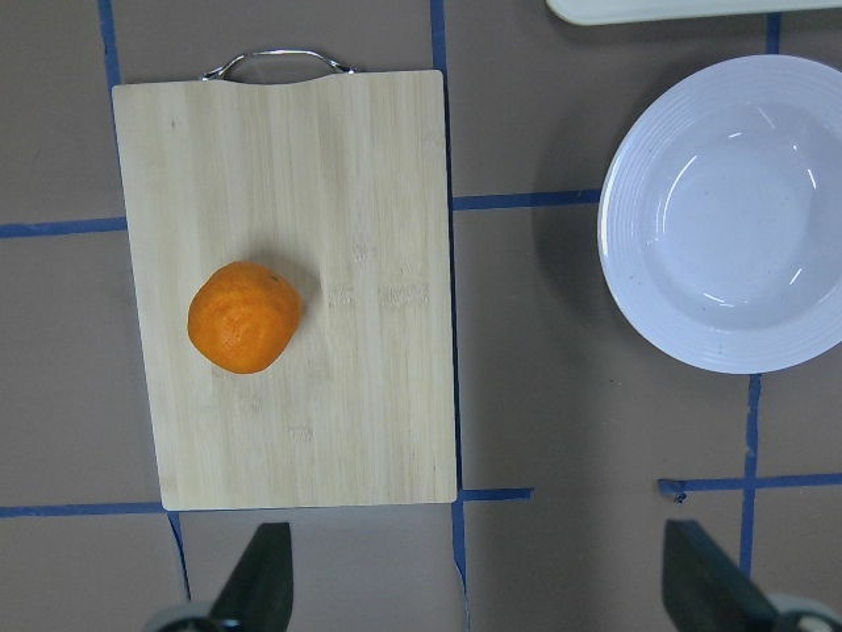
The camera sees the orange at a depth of 41 centimeters.
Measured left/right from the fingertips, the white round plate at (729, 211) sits 22 centimeters right.
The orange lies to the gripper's left.
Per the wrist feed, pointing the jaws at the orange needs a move up.
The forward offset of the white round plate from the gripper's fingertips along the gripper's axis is 31 centimeters.
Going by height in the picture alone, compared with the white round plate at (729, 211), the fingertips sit lower.
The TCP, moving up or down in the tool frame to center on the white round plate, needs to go 11 centimeters up.
